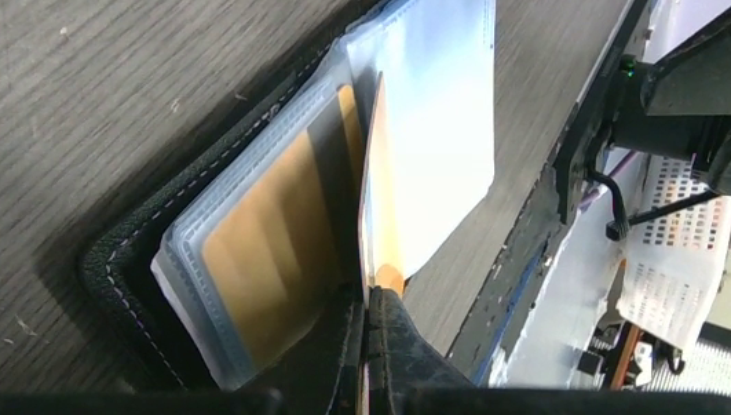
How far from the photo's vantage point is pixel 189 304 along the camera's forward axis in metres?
0.102

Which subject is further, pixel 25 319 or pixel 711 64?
pixel 711 64

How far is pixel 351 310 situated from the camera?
0.120 metres

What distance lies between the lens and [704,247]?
69.6cm

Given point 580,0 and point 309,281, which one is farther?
point 580,0

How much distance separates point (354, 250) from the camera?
151 mm

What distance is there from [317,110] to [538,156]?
24.0 cm

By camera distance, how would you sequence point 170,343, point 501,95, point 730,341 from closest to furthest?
point 170,343 → point 501,95 → point 730,341

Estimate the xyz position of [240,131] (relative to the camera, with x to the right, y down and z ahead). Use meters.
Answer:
(-0.024, -0.015, 0.116)

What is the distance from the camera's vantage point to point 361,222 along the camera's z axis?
0.137 metres

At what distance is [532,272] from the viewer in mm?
380

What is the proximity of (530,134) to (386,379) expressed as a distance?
0.249 m

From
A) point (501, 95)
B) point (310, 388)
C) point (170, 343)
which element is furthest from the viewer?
point (501, 95)

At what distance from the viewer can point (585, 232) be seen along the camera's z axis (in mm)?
537

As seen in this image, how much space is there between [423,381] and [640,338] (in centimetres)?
321.3

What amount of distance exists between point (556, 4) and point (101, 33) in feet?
0.806

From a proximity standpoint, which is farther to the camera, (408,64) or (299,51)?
(408,64)

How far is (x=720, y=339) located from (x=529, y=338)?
442.4cm

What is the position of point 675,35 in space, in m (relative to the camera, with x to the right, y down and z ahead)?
(0.365, -0.202, 0.695)

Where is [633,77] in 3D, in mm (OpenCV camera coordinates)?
(188, -90, 414)

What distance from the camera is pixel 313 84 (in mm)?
127

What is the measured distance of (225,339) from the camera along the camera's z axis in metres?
0.112

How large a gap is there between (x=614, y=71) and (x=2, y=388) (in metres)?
0.418
